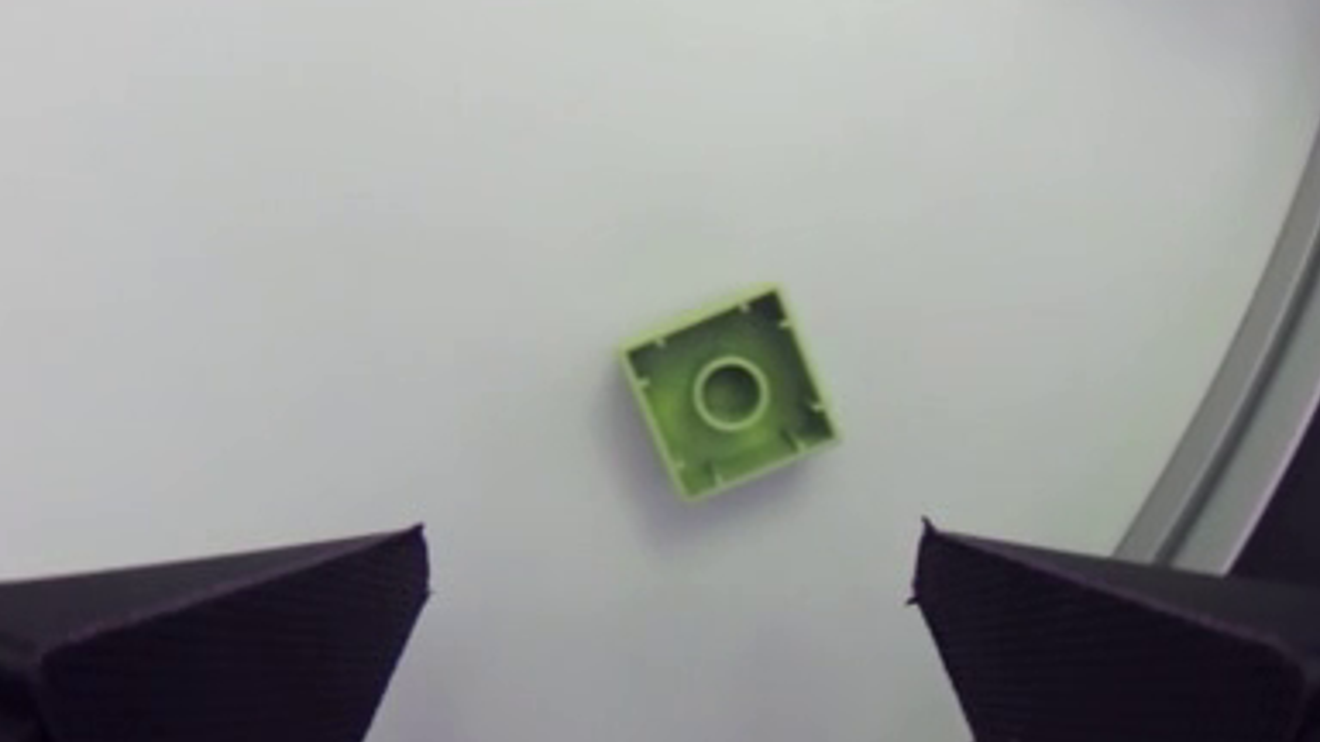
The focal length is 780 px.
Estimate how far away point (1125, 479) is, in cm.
16.0
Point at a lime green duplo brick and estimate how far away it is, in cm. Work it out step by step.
Pixel: (727, 389)
Edges: (695, 314), (761, 473)
Apparent size = √((761 - 695)² + (473 - 314)²) = 172 px
Real size ≈ 3.2 cm
Distance = focal length × real size / apparent size = 780 × 3.2 / 172 = 14.5 cm
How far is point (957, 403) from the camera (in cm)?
15.9
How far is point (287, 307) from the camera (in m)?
0.158
